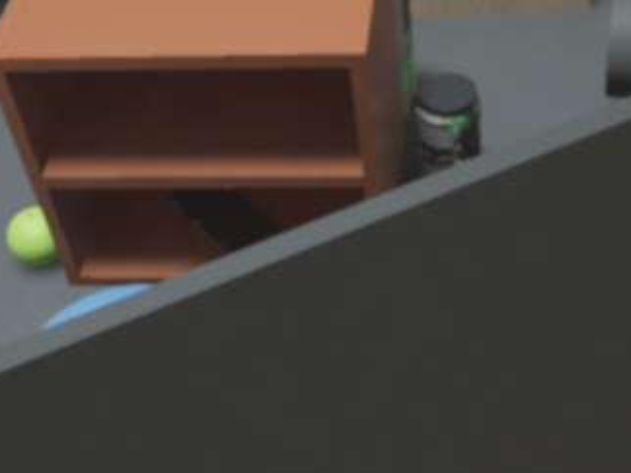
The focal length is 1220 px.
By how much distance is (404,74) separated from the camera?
1.543 metres

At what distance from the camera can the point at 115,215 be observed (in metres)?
1.498

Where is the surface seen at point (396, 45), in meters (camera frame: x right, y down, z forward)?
(0.097, -0.229, 1.454)

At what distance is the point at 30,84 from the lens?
1.285 m

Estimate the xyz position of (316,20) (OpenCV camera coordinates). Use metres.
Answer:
(0.001, -0.212, 1.193)

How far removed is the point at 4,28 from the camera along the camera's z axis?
123.9 cm

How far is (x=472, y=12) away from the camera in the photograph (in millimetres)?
1726

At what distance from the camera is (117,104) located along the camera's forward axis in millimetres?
1392

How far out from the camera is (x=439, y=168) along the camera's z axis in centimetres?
143.3

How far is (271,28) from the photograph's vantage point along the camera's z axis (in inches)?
46.91

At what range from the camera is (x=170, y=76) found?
1416 millimetres

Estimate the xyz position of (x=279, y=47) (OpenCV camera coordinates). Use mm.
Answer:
(-34, -181, 1168)
